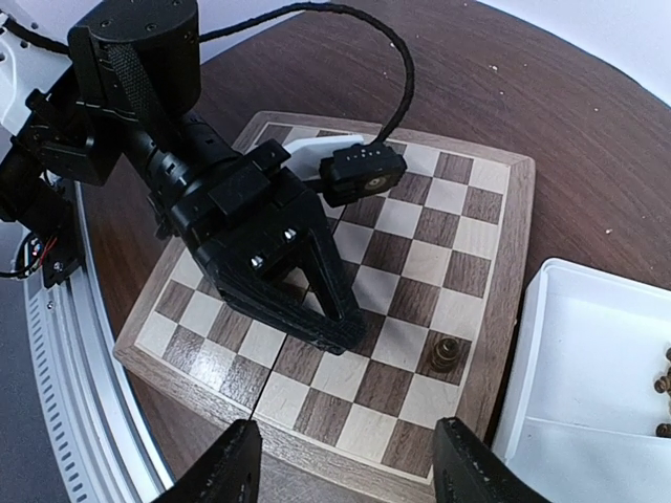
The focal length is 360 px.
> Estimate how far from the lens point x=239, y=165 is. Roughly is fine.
about 16 cm
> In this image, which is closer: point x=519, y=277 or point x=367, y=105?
point x=519, y=277
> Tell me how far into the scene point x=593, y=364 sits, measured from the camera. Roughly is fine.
about 21 cm
